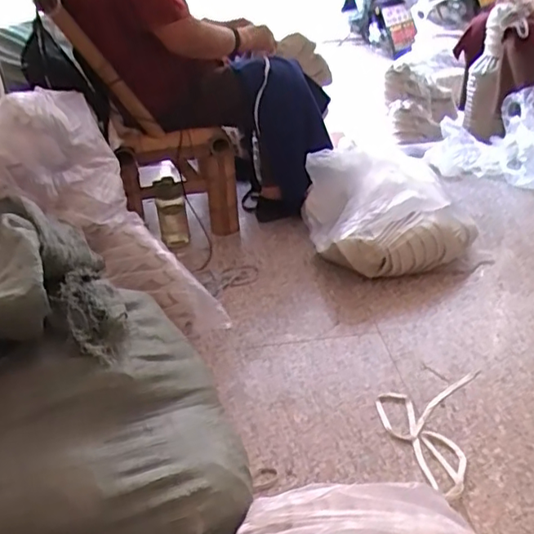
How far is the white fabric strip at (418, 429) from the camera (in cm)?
101.8
